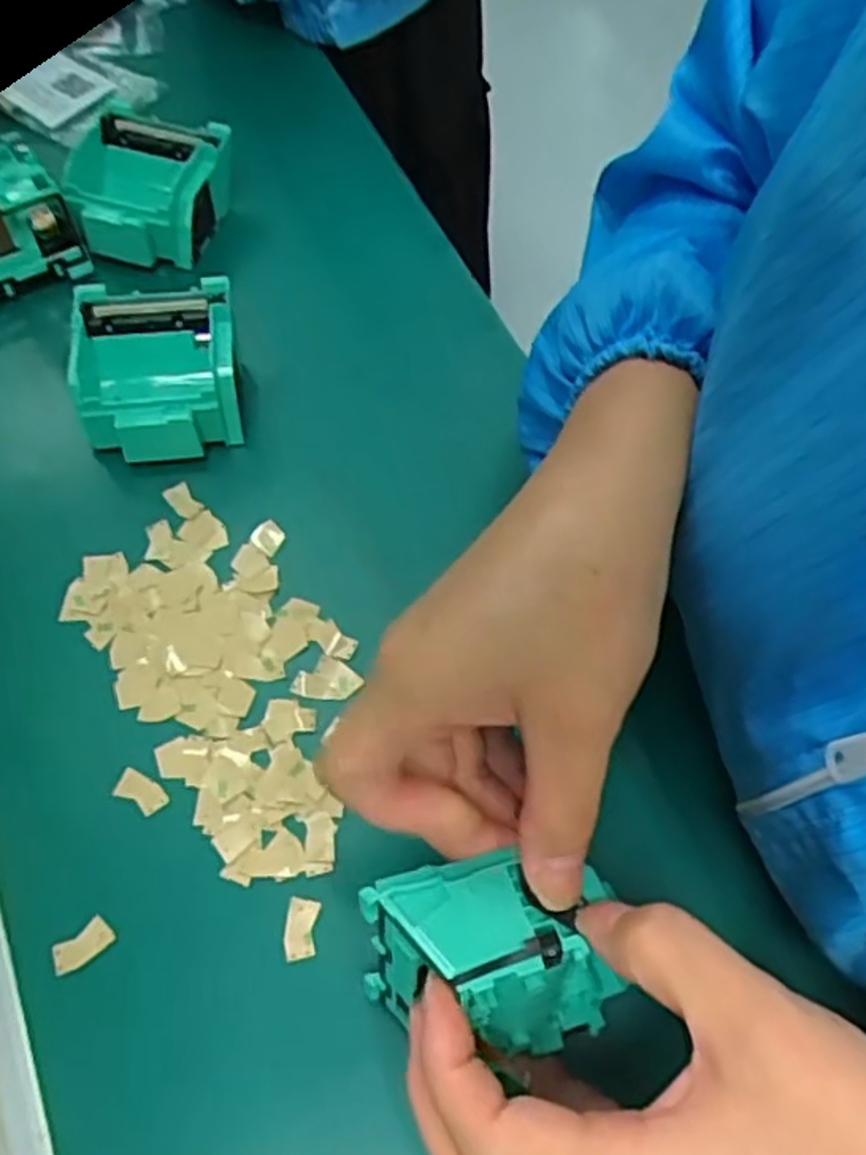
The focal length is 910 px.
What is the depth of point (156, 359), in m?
0.402
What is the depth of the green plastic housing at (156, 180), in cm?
47.2
